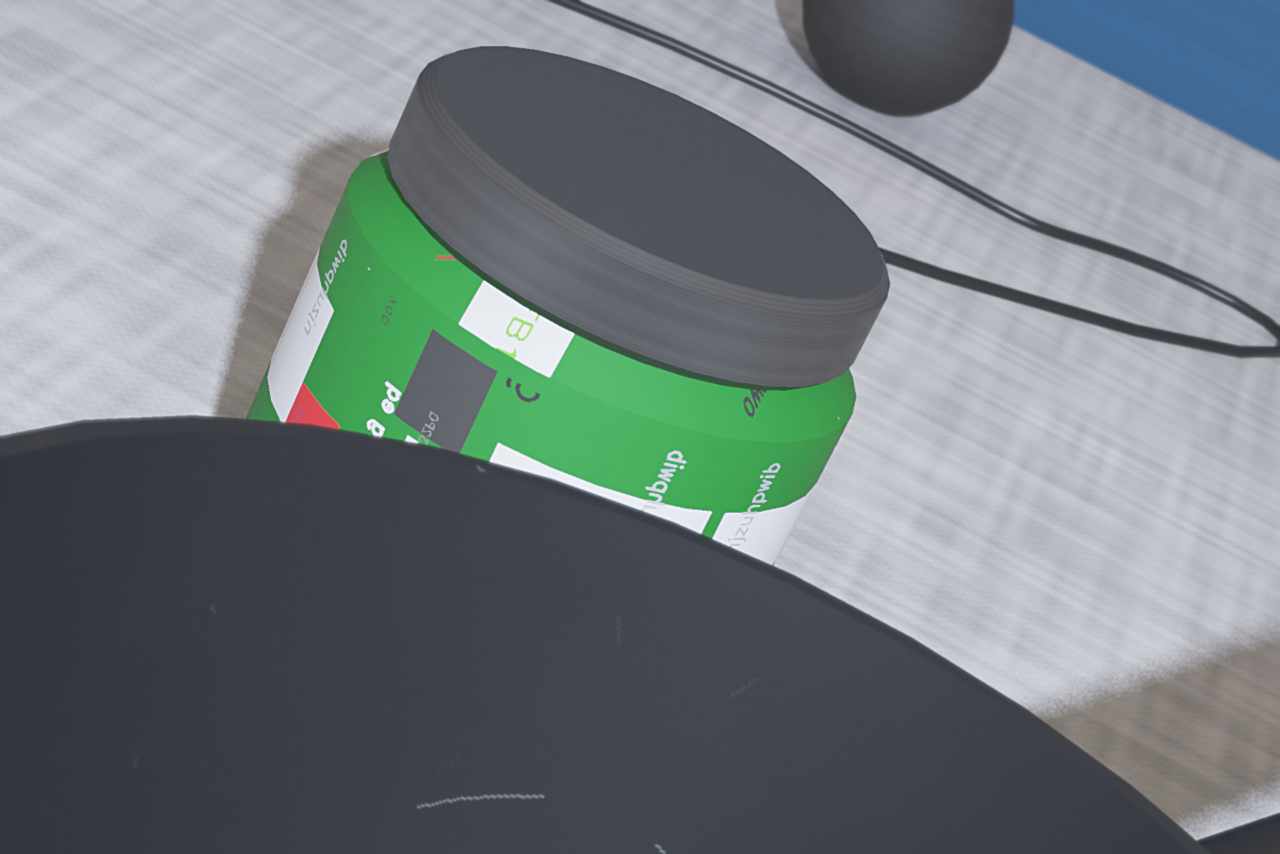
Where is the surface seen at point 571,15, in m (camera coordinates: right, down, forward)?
(-0.018, -0.106, 0.841)

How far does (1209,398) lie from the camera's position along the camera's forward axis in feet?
2.599

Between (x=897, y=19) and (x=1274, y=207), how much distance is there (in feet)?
0.585

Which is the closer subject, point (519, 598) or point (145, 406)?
point (519, 598)

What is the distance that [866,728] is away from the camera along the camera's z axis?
367 millimetres

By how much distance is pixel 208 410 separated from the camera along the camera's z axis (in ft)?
1.837

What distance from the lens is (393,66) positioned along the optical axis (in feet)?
2.462

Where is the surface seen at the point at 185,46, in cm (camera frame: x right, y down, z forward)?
(-9.8, -8.2, 70.5)

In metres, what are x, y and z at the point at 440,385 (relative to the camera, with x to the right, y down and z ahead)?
(-0.027, -0.006, 0.441)

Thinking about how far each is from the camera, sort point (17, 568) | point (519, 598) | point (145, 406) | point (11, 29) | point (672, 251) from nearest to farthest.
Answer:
point (17, 568) → point (519, 598) → point (672, 251) → point (145, 406) → point (11, 29)

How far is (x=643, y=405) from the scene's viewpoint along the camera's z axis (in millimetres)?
438

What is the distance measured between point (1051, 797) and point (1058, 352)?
423 millimetres

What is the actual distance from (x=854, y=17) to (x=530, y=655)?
0.506m

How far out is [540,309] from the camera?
43.7 centimetres

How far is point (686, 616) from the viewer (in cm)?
36.7

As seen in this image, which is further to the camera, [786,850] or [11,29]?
[11,29]

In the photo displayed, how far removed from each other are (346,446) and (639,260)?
93mm

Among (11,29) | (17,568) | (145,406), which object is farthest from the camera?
(11,29)

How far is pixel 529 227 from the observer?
434mm

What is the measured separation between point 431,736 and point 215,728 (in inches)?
1.00

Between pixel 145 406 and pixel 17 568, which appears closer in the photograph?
pixel 17 568

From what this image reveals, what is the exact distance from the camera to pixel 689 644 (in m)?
0.368

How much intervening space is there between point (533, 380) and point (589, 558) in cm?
7.6
